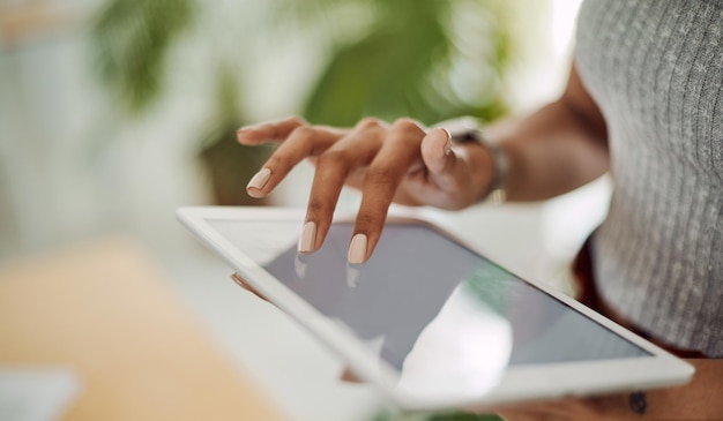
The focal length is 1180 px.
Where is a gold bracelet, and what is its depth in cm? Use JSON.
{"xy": [497, 164], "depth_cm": 77.1}
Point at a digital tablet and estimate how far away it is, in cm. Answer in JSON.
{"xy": [431, 314], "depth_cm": 56.7}
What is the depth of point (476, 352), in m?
0.531
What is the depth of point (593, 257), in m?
0.784
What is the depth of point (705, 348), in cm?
65.6
